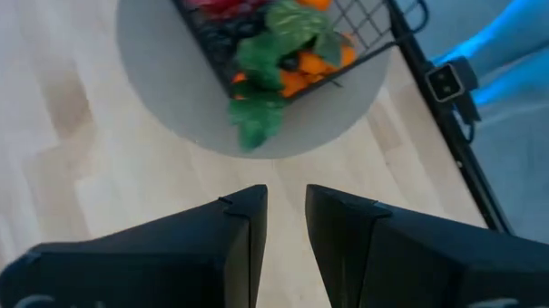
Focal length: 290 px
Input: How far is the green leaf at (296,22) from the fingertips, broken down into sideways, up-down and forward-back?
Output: Right 0.022 m, up 0.073 m, forward 0.199 m.
